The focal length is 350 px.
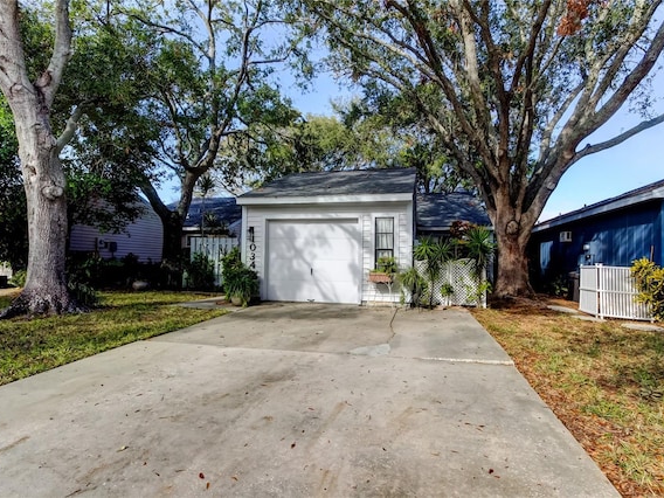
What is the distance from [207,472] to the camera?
2.13 m

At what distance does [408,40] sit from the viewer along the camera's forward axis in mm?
9948

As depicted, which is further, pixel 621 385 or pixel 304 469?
pixel 621 385

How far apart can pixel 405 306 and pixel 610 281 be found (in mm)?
4106

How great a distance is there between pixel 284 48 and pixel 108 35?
5992 millimetres

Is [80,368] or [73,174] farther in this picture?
[73,174]

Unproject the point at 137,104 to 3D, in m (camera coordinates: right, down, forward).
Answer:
(-6.15, -4.57, 11.29)

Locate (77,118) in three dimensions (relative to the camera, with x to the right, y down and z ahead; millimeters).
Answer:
(-6157, -3160, 8669)

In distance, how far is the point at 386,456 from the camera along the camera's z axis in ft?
7.50

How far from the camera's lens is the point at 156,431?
8.54ft

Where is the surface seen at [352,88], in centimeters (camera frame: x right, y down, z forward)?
(73, -570, 1251)

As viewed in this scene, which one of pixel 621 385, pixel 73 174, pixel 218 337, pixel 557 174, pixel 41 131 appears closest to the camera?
pixel 621 385

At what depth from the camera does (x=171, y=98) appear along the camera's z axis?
1202cm

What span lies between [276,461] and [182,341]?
11.2 feet

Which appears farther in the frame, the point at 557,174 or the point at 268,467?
the point at 557,174

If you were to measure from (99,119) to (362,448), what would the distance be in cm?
1197

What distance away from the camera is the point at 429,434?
256 cm

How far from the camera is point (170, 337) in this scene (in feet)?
17.8

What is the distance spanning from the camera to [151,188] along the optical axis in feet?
43.5

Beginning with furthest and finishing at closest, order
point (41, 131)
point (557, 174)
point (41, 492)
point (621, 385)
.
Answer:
point (557, 174)
point (41, 131)
point (621, 385)
point (41, 492)

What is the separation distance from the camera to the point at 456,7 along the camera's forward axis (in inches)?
321

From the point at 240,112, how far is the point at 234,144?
3373 millimetres

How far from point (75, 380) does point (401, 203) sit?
6.76 metres
